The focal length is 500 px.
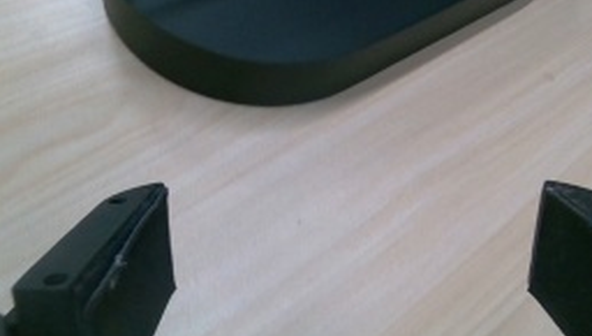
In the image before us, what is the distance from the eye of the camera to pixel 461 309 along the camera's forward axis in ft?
0.638

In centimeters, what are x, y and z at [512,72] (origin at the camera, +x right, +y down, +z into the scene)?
(11.7, -5.1, 27.1)

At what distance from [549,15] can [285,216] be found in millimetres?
219

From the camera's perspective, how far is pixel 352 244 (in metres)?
0.201

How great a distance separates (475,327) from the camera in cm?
19.1

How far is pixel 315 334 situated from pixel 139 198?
11.0 centimetres

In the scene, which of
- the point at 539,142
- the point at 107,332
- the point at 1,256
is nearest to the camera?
the point at 107,332

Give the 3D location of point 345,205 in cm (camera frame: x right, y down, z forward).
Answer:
(2.1, 1.6, 20.9)

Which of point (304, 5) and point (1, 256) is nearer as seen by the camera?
point (1, 256)

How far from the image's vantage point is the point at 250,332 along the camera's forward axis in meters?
0.176

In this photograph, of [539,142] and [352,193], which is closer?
[352,193]

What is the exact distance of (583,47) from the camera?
0.294 metres

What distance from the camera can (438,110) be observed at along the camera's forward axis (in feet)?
0.809

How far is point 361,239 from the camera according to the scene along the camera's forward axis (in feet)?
0.664

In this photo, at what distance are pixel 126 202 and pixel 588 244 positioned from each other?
0.078 meters

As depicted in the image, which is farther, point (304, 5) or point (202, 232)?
point (304, 5)

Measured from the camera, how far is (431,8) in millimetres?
286

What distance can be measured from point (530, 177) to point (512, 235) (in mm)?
36

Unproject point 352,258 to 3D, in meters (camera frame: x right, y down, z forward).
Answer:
(0.022, 0.036, 0.197)

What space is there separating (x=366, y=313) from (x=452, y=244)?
50mm

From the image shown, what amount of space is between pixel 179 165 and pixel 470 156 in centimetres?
13.3

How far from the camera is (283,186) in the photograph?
20.8 centimetres

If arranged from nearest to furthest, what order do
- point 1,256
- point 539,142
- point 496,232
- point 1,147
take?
point 1,256
point 1,147
point 496,232
point 539,142
